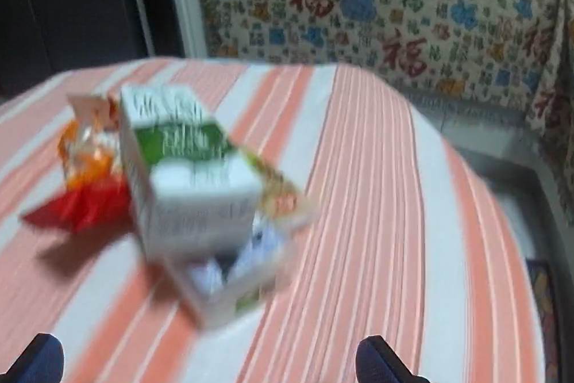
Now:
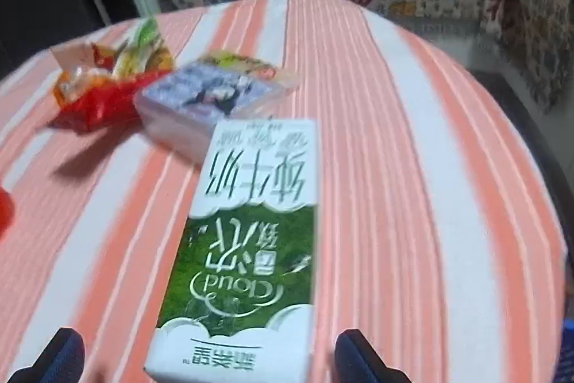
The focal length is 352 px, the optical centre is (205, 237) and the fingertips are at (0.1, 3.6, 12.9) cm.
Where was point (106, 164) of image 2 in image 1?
[91, 267]
